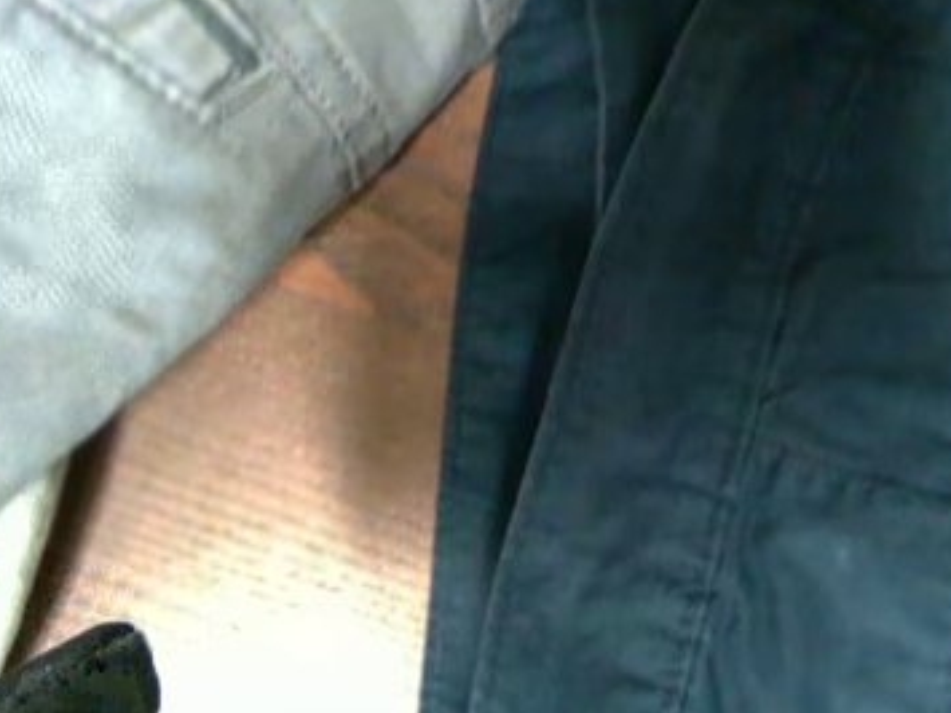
Which way the cloth seen at (65, 81) moves to reach the dark garment seen at (941, 306), left or right in the image: right.
the on-screen vertical direction for getting the dark garment seen at (941, 306) to the cloth seen at (65, 81) is up
